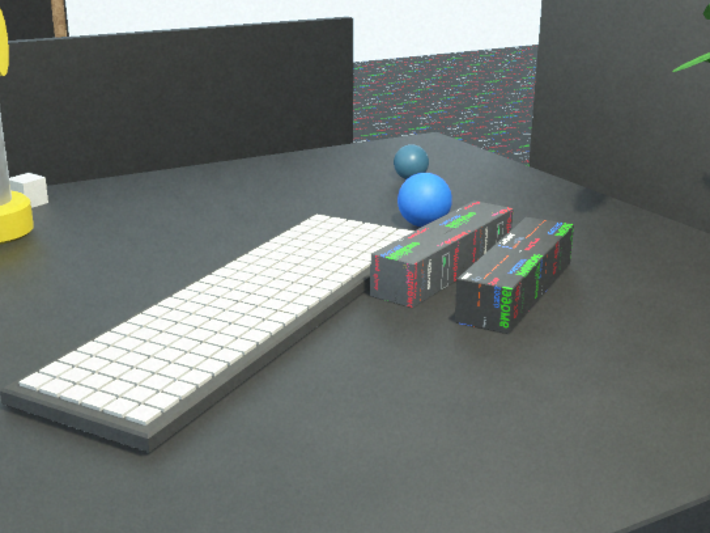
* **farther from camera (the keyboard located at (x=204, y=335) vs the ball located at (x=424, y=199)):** The ball
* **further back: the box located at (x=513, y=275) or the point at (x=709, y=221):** The point at (x=709, y=221)
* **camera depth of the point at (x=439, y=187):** 99.2 cm
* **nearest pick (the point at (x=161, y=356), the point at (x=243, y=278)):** The point at (x=161, y=356)
